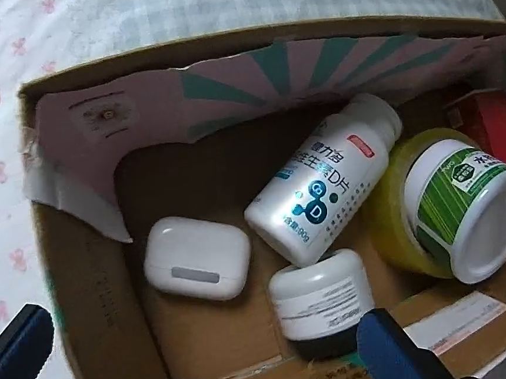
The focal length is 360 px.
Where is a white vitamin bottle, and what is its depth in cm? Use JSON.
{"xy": [322, 180], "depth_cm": 17.8}
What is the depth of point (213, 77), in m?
0.151
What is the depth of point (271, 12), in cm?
23.5
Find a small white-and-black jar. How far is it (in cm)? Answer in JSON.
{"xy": [322, 303], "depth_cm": 16.9}
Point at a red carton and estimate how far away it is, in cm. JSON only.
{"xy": [495, 130], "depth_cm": 19.2}
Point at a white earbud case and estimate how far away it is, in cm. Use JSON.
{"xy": [196, 257], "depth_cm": 19.7}
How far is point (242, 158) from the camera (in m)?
0.219
